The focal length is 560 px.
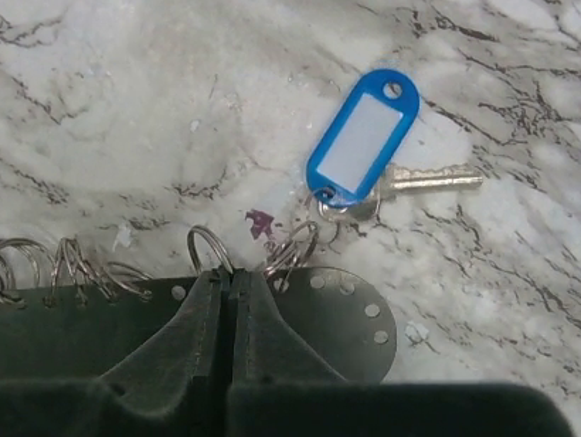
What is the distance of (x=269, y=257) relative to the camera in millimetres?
183

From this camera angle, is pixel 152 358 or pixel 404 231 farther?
pixel 404 231

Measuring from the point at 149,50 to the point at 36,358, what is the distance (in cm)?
10.6

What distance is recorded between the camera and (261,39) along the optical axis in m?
0.184

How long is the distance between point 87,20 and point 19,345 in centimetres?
10.9

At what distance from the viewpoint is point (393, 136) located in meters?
0.183

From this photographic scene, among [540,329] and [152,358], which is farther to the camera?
[540,329]

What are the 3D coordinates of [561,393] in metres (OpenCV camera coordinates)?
(0.087, 0.056, 0.182)

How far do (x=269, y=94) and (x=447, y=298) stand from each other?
0.088 m

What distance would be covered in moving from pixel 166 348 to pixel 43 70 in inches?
5.29

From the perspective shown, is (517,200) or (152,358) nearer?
(152,358)

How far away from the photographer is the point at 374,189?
0.183m

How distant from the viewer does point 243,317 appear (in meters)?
0.106

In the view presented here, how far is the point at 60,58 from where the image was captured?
0.603 feet

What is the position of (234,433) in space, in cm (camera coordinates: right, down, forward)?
(-0.3, 1.2, 3.1)

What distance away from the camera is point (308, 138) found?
183 mm

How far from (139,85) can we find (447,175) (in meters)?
0.106

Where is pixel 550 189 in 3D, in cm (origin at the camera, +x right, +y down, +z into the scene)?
(8.4, -0.9, 18.3)

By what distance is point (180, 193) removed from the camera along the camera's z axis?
183mm

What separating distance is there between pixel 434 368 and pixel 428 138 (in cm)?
7.4

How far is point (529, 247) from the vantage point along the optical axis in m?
0.183
